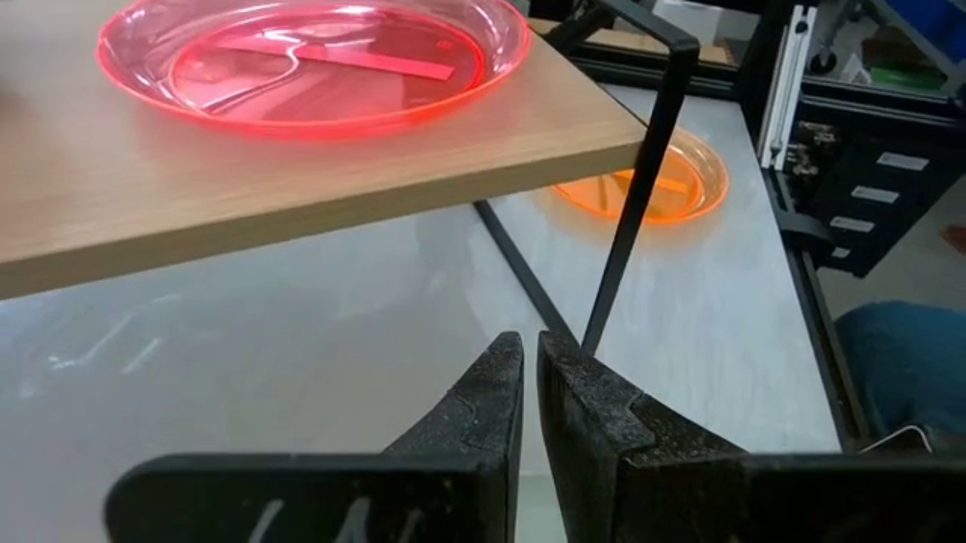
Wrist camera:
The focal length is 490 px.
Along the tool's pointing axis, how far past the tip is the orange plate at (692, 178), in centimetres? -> Around 31.5 centimetres to go.
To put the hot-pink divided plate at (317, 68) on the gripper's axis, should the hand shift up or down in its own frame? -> You'd move up.
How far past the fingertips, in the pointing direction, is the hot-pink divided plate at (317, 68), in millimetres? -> Something like 112 millimetres.
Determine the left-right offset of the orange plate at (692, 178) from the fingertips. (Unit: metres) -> Should be 0.160 metres to the right.
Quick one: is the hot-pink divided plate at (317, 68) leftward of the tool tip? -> yes
